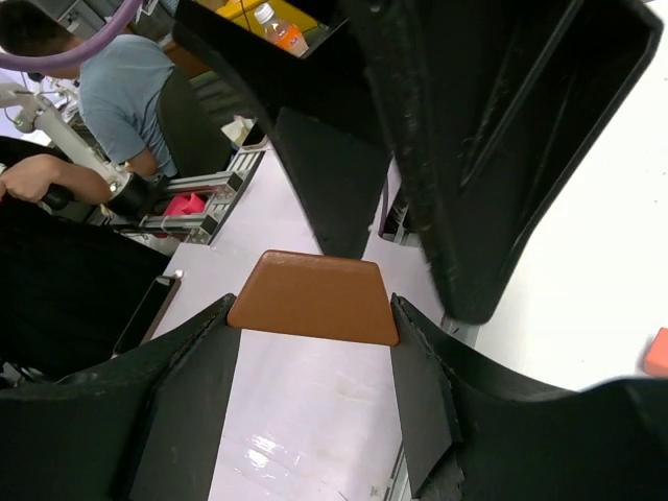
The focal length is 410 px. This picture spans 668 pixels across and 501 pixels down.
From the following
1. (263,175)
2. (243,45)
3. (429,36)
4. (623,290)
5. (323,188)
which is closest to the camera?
(429,36)

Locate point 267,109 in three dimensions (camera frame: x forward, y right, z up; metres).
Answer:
(0.152, -0.025, 0.055)

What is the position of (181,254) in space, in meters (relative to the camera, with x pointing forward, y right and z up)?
(0.843, -0.317, 0.005)

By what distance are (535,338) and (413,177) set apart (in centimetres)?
34.5

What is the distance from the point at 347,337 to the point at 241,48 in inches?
4.24

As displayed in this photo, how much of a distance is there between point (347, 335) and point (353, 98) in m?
0.100

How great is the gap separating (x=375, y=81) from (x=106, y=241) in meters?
0.984

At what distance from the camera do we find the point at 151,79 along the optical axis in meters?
1.498

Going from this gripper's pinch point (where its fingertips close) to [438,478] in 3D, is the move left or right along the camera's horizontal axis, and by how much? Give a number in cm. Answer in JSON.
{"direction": "right", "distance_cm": 2.7}

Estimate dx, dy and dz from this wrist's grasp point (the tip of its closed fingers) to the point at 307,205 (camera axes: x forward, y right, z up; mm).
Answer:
(16, -5, 37)

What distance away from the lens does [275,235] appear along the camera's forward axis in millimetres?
694

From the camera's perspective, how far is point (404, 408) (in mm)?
118

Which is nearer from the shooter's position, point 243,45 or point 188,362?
point 188,362

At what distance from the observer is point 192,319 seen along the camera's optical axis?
112 mm

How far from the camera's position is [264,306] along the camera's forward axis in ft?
0.402

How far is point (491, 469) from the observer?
61mm

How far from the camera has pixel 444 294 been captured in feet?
0.331

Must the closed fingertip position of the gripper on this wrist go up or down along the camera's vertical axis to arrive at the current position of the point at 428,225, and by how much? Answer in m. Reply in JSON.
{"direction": "up", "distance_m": 0.024}

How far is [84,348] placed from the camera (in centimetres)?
83.9

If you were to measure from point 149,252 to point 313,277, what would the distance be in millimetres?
949

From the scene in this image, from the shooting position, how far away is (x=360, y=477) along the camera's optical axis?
0.393 meters

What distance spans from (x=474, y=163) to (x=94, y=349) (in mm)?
950

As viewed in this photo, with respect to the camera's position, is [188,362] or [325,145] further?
[325,145]

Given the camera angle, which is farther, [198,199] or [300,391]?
[198,199]

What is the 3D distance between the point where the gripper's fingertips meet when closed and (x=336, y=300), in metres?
0.028

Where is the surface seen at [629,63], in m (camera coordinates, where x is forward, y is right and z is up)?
(0.090, 0.066, 0.043)

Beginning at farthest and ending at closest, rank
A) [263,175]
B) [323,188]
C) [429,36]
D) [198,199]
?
[198,199] → [263,175] → [323,188] → [429,36]
